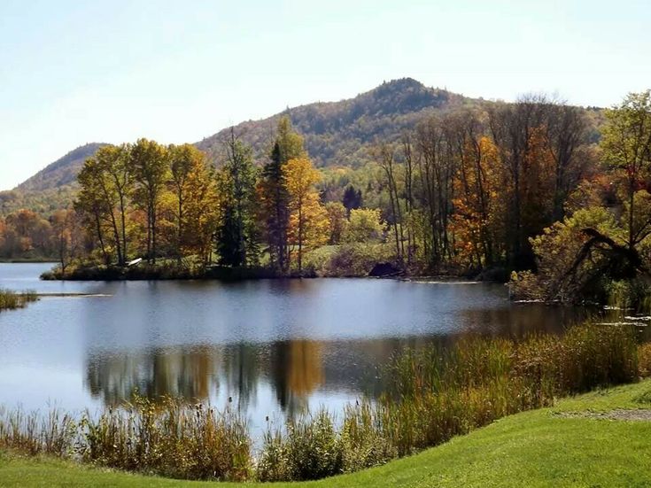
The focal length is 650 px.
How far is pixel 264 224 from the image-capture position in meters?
70.2

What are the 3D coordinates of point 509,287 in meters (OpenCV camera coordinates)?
(12.03, 2.83, 42.30)

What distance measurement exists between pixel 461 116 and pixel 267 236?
23812 mm

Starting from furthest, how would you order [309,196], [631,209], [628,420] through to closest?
[309,196]
[631,209]
[628,420]

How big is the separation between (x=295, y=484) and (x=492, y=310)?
88.1 feet

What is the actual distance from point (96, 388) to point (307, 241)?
48.9 meters

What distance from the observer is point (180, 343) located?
97.1 feet

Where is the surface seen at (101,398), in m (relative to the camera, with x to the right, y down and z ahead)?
(-7.11, 4.89, 20.57)

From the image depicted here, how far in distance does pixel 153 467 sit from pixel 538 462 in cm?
789

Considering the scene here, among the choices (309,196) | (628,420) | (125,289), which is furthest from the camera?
(309,196)

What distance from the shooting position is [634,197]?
3639 cm

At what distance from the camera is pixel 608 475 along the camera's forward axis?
28.1 ft

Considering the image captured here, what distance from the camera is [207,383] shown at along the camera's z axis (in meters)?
22.2

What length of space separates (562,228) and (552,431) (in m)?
29.6

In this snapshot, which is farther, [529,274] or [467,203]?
[467,203]

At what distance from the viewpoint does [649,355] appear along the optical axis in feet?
58.8

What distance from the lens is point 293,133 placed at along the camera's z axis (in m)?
77.4

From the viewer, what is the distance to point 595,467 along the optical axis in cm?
889

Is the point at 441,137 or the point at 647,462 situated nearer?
the point at 647,462

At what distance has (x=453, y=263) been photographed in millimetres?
62586

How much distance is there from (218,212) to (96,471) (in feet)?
194

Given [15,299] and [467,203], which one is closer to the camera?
[15,299]

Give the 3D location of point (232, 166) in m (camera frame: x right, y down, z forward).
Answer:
(-10.07, -8.44, 70.13)
